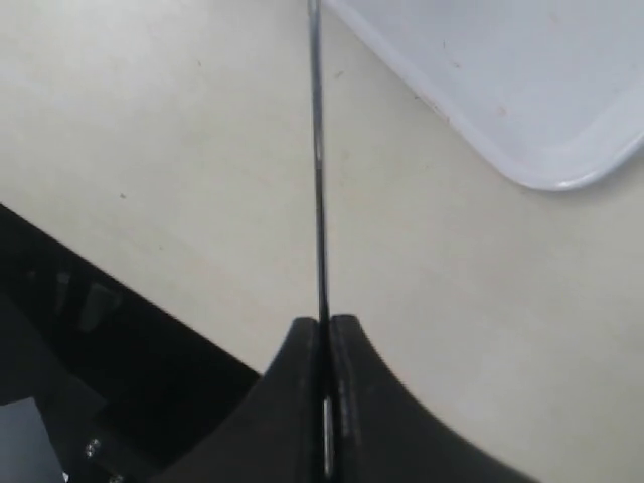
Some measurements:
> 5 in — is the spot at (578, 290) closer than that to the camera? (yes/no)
no
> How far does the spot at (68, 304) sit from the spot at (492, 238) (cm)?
38.1 cm
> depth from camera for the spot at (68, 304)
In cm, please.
44.7 cm
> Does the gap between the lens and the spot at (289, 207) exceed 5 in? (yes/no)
yes
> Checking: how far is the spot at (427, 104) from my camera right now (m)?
0.224 m
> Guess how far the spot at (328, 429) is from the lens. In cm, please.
11.2 cm
